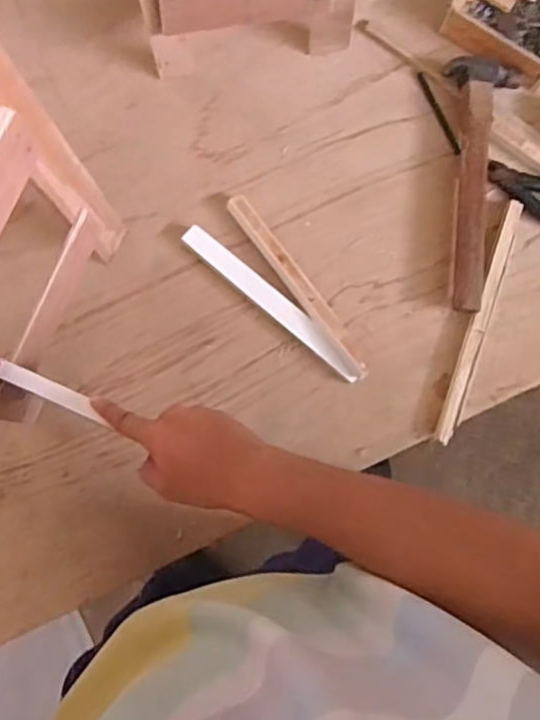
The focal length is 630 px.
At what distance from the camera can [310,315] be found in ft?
2.322

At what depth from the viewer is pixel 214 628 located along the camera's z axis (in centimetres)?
40.9

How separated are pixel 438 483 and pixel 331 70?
0.958 m

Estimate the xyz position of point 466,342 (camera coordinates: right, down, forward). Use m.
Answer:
(0.214, -0.020, 0.712)

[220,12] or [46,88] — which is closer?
[220,12]

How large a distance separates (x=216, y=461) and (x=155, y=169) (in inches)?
16.35

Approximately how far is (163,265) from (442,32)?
45.2 cm

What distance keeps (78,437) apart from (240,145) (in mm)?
389

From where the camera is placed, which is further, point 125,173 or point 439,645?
point 125,173

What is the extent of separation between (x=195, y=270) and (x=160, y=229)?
0.216 feet

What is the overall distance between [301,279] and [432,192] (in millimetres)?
193

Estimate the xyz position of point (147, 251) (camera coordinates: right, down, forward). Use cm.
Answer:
(-14.2, -12.6, 72.1)

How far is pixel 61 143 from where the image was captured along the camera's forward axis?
51.1cm

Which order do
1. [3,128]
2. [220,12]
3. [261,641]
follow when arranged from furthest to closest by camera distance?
1. [220,12]
2. [3,128]
3. [261,641]

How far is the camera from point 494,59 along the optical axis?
0.740 meters

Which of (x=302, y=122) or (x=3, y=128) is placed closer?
(x=3, y=128)

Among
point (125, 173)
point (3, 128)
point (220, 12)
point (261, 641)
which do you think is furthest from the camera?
point (125, 173)

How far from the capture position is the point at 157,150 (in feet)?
2.429

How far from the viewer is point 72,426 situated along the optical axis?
0.680m

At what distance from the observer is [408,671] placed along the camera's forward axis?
0.337m

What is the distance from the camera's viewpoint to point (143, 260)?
718mm

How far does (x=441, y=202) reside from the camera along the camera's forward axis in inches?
29.17

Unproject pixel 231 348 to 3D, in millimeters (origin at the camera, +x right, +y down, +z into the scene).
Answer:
(-43, -13, 706)
